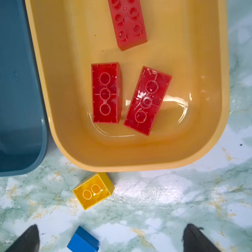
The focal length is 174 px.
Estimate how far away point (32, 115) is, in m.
0.26
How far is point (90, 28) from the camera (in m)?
0.21
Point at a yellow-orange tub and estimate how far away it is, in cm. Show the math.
Location: (141, 164)
Endpoints: (40, 78), (228, 73)
Span in pixels = sqrt((228 - 40)^2 + (78 - 73)^2) = 188 px
Physical span: about 16.4 cm
Depth = focal length * physical span / span in pixels = 174 * 16.4 / 188 = 15.2 cm
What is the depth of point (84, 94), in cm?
23.0
